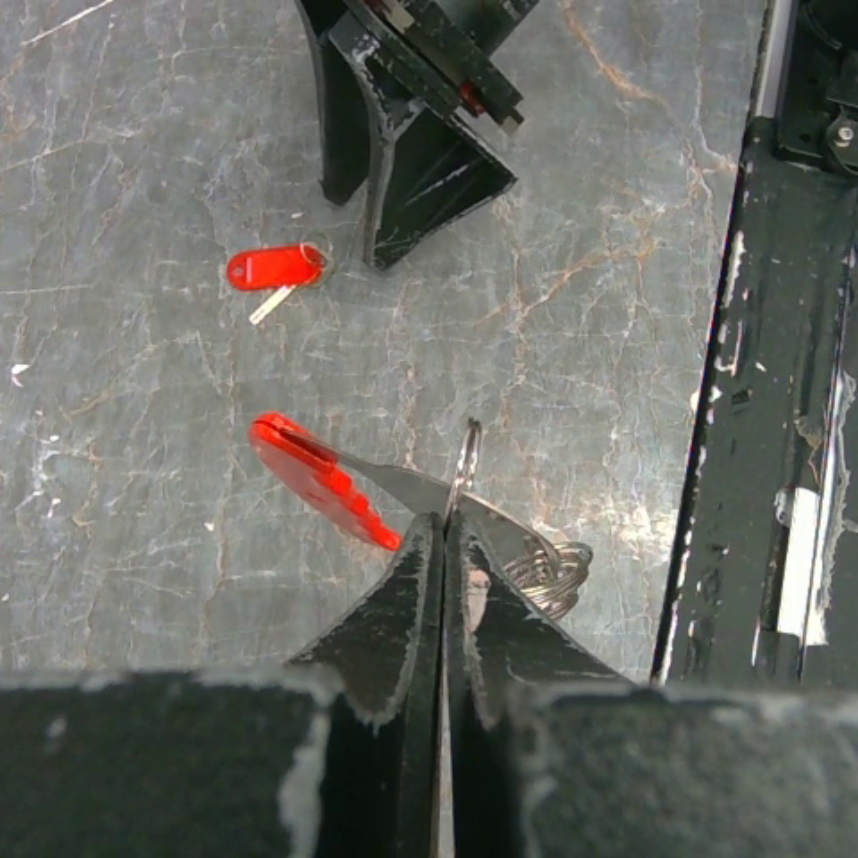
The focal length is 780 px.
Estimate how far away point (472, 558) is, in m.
0.118
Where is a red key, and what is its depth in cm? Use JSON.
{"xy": [272, 267], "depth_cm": 39.6}
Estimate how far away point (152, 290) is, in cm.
39.3
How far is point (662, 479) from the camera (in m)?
0.371
